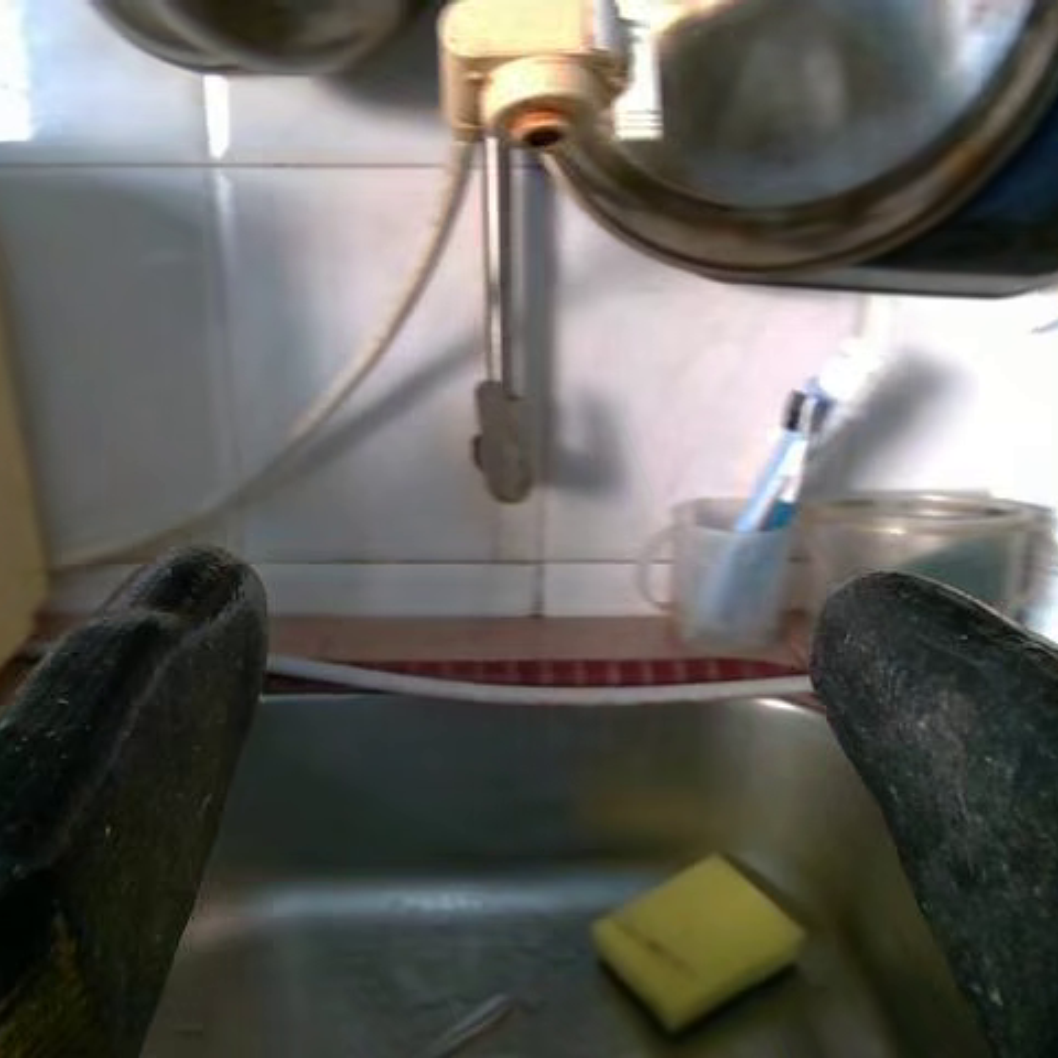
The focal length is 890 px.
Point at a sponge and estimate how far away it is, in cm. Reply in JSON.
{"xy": [699, 940], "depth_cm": 48.4}
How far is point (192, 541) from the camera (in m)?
0.556
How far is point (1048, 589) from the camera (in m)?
0.491
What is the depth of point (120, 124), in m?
0.489
